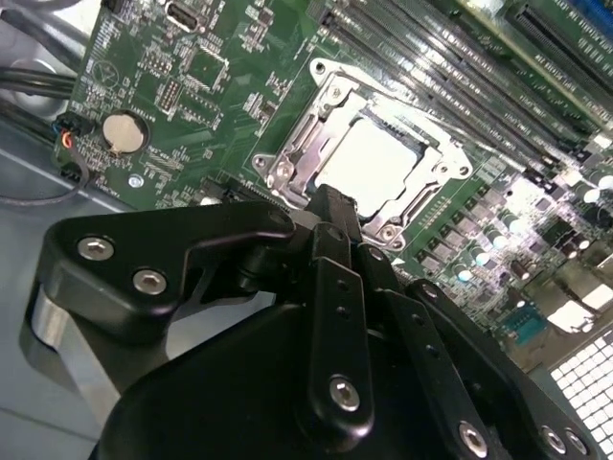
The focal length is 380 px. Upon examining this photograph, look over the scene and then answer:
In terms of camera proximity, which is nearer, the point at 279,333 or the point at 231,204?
the point at 279,333

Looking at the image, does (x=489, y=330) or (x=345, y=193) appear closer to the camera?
(x=345, y=193)

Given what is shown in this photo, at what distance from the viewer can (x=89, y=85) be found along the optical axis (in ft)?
0.611

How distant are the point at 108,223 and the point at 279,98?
13.1cm

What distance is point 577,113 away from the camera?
194 mm

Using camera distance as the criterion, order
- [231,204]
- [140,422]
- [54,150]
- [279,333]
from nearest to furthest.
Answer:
[140,422] → [279,333] → [231,204] → [54,150]

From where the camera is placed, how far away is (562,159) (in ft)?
0.634

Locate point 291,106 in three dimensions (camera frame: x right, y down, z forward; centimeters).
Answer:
(-0.7, -6.1, 19.1)

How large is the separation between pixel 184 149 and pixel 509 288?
0.219 meters

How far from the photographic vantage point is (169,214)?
0.091 metres

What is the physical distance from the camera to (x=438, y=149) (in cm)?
19.9

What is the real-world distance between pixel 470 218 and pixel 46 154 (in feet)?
0.800

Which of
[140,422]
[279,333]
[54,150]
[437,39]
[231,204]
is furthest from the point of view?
[54,150]

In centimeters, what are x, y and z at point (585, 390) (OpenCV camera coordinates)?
(15.8, 9.1, 21.1)

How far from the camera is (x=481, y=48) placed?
0.578 feet

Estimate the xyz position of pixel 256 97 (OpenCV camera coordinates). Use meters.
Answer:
(-0.024, -0.065, 0.189)

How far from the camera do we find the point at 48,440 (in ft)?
0.372

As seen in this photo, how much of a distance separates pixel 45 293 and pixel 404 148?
0.168 metres

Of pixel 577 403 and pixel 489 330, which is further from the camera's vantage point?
pixel 489 330

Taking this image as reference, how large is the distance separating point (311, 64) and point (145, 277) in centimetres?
14.3

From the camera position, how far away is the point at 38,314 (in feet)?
0.238

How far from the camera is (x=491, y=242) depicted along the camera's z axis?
0.223 metres

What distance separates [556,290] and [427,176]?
0.109 metres
